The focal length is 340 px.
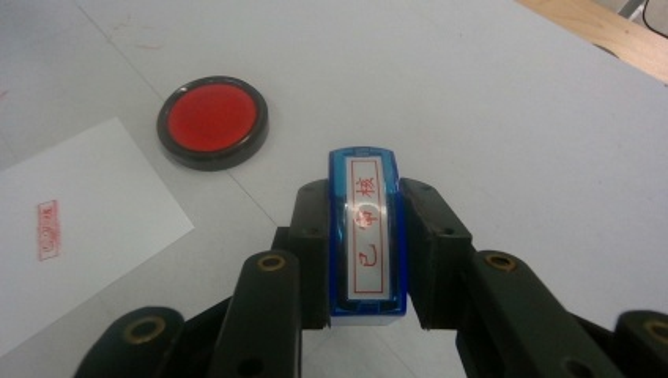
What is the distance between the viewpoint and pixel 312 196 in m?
0.094

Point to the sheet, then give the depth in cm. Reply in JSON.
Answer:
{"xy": [85, 219], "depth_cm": 19.2}

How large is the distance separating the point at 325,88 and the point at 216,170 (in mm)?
98

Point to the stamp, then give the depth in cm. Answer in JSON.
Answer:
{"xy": [367, 237], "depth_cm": 8.5}

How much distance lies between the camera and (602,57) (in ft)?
0.912

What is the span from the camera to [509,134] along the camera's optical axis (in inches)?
9.23

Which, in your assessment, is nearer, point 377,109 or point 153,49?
point 377,109

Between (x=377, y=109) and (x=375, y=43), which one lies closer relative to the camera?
(x=377, y=109)

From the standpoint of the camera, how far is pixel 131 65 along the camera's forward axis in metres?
0.253

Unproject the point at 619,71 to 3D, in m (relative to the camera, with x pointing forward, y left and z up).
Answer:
(0.270, -0.228, 0.093)

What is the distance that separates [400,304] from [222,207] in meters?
0.143

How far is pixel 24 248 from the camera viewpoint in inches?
7.22

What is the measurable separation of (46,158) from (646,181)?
0.381 m

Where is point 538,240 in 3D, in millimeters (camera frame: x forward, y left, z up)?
(197, -118, -30)

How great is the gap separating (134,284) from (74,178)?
0.269 ft

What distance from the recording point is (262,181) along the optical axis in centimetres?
20.9

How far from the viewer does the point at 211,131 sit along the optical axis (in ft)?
0.690

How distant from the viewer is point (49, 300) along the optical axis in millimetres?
171
